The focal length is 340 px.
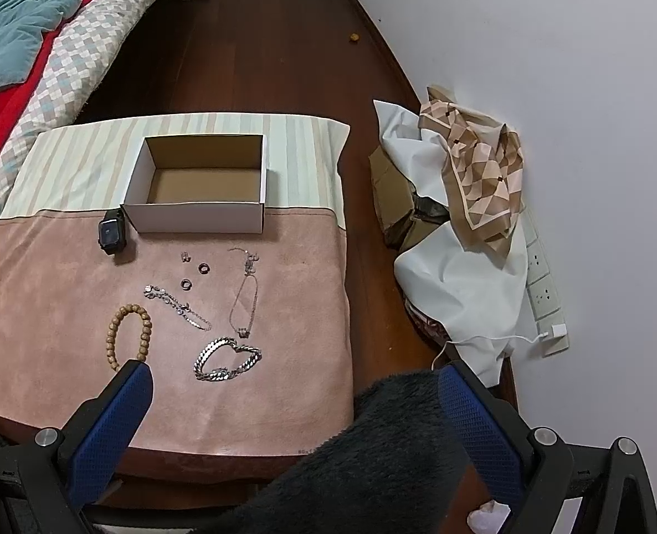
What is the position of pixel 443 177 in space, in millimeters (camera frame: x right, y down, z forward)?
(320, -244, 883)

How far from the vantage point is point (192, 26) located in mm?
1408

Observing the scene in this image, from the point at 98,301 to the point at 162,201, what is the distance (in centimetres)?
16.5

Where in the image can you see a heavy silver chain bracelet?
(226, 358)

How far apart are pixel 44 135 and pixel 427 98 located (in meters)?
1.235

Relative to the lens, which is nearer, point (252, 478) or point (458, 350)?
point (252, 478)

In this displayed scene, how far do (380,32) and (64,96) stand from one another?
1.554 metres

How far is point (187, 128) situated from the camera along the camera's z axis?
506 mm

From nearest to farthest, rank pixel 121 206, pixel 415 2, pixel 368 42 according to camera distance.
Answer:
pixel 121 206, pixel 415 2, pixel 368 42

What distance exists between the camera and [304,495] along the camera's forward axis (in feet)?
0.869

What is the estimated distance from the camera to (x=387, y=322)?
0.895 meters

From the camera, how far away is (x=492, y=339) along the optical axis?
0.705 m

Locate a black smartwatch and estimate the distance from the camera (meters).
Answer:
[113, 232], 0.360 meters

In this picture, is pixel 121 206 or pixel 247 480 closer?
pixel 247 480

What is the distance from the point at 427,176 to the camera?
2.841ft

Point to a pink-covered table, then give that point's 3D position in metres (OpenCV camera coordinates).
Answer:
(49, 332), at (-0.358, 0.087, 0.328)

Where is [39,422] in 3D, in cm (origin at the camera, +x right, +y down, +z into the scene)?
(-35.4, 19.8, 27.6)

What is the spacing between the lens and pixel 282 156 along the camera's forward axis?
509 mm

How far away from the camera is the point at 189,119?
516 millimetres

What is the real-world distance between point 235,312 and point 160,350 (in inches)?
3.99

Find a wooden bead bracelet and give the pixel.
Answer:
(129,327)

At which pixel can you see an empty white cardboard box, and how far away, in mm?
(200, 185), 458 mm
